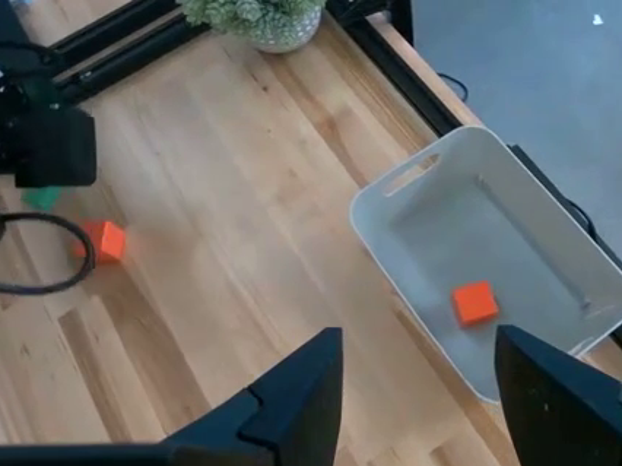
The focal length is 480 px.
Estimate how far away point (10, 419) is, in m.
0.42
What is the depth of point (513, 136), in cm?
149.9
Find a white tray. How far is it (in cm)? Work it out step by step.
Pixel: (554, 256)
Edges: (416, 316), (559, 205)
Size in the image = √((559 − 416)² + (316 − 205)²) = 181 px
Physical size ≈ 15.5 cm
Distance from the camera = focal length × physical size ÷ size in the image = 480 × 15.5 ÷ 181 = 41.1 cm
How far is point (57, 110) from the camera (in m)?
0.38
